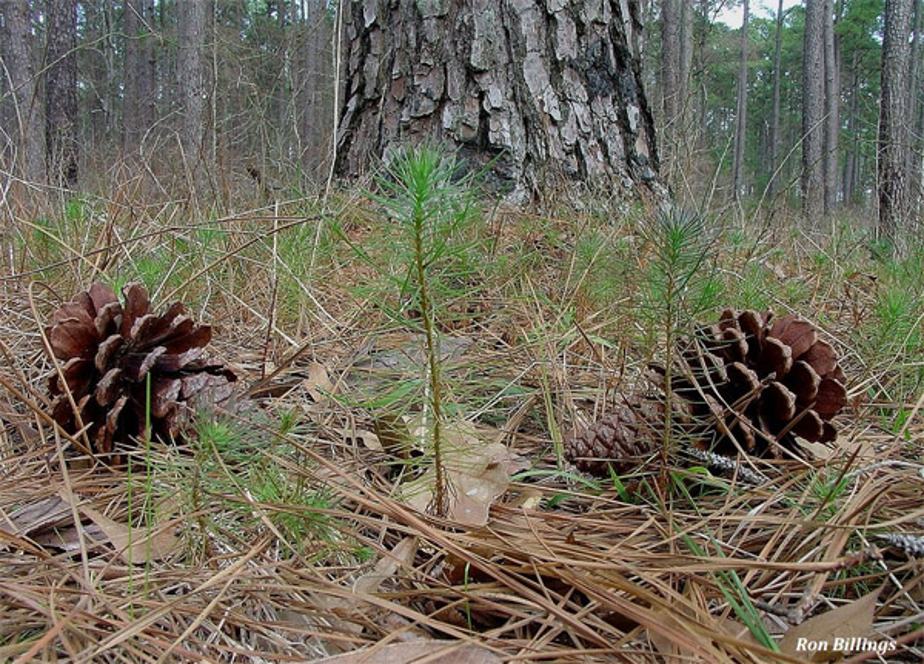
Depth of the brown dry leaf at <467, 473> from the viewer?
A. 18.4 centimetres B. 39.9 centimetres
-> B.
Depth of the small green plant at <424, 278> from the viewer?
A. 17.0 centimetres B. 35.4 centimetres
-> B.
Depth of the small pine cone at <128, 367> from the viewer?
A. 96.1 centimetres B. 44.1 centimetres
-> B.
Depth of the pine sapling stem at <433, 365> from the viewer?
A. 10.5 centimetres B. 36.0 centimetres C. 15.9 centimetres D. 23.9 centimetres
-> B.
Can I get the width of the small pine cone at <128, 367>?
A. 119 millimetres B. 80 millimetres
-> B.
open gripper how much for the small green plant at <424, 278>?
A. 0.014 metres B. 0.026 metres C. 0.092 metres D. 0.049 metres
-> D.
